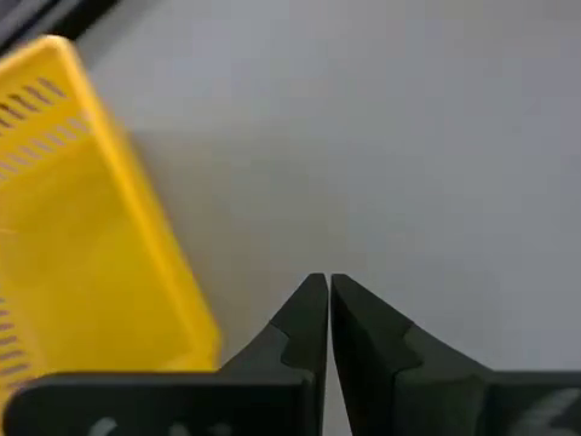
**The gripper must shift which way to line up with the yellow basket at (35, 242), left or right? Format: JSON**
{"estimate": "left"}

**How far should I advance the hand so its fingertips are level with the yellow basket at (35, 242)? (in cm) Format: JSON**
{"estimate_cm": 8.7}

